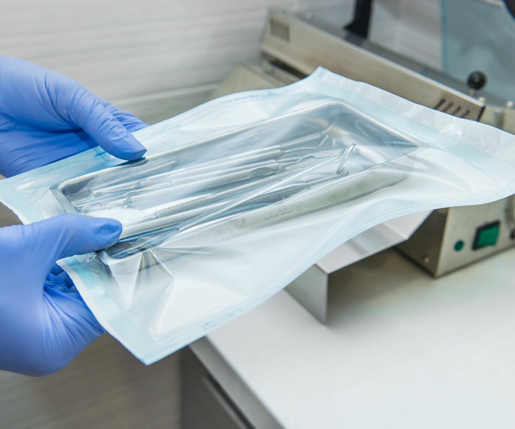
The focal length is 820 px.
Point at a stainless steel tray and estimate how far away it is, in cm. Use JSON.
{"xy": [231, 166], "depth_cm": 42.7}
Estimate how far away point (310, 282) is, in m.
0.48
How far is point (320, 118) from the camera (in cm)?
46.2
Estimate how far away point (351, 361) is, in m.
0.46
